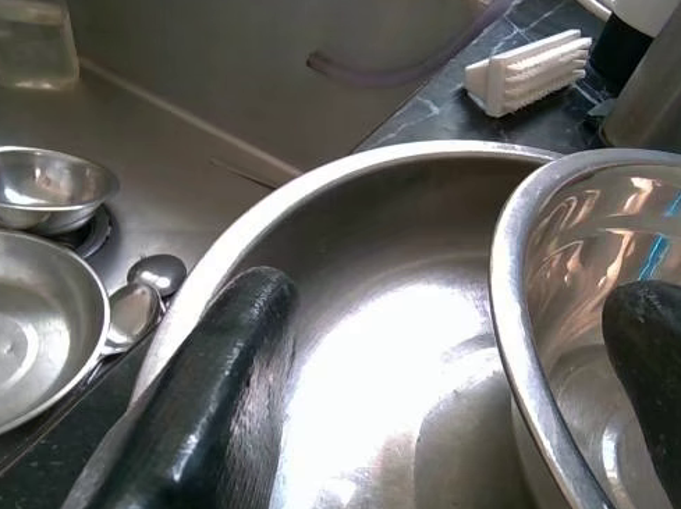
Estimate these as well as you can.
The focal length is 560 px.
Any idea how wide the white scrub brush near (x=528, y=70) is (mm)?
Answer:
24 mm
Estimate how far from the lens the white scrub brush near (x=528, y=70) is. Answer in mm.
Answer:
245 mm
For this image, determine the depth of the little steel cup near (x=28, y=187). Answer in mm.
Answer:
446 mm
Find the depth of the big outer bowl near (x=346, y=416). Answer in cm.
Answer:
12.8 cm
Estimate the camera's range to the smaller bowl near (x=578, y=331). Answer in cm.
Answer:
15.1 cm
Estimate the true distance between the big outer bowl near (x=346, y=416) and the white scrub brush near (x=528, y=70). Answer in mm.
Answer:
185 mm
